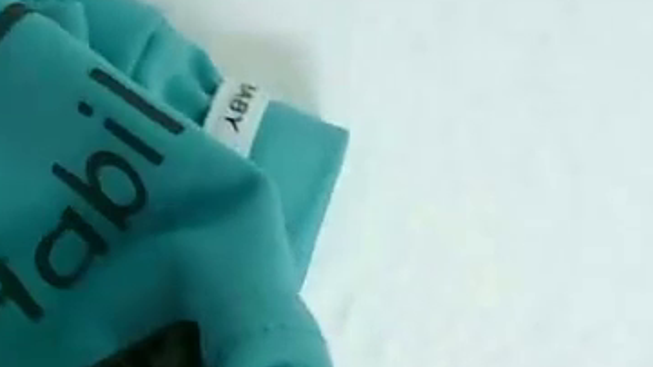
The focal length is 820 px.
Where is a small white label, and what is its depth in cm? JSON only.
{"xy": [238, 111], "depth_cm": 16.1}
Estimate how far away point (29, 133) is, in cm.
15.1
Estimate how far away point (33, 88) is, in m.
0.150
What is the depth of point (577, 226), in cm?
18.3
